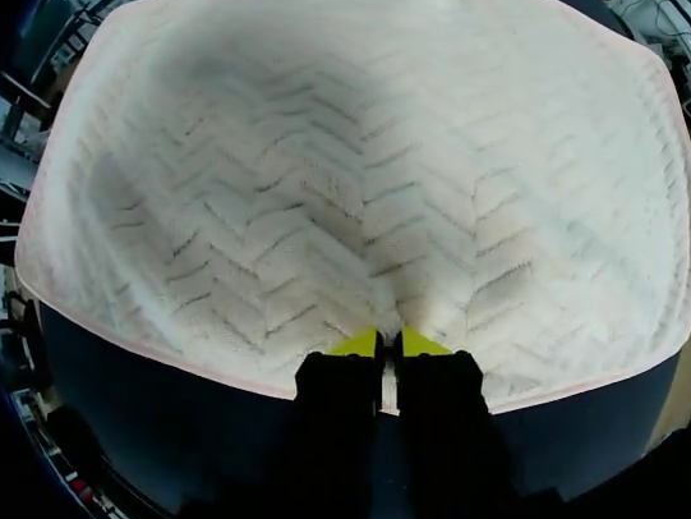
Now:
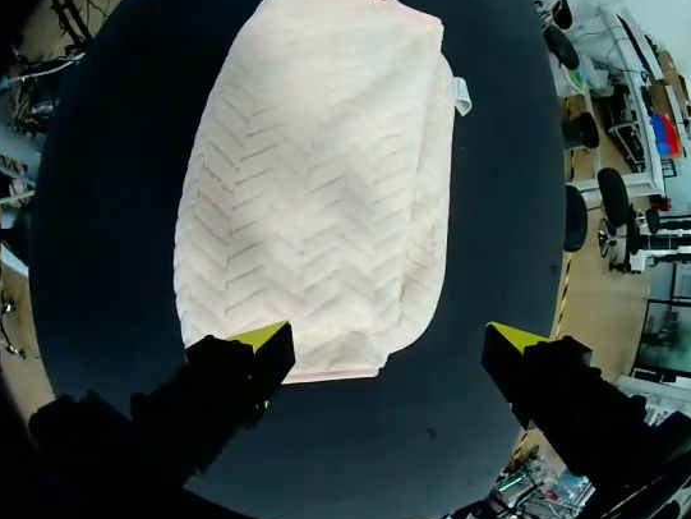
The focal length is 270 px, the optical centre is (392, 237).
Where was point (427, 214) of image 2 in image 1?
[499, 210]
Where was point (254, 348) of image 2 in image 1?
on the gripper
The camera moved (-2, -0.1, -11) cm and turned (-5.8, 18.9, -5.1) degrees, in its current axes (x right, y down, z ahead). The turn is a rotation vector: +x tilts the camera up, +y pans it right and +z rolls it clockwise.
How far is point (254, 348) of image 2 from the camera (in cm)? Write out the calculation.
In image 1: it moves with the camera, so can't triangulate
Estimated depth ≈ 7.7 cm
